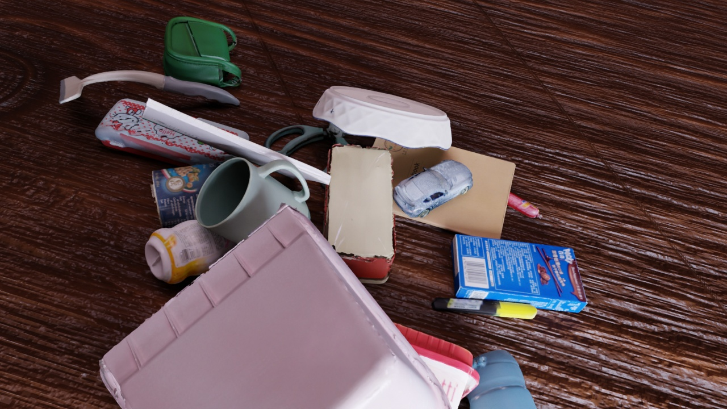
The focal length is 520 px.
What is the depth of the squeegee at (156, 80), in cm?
75.5
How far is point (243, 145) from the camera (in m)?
0.614
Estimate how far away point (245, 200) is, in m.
0.538
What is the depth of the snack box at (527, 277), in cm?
65.1
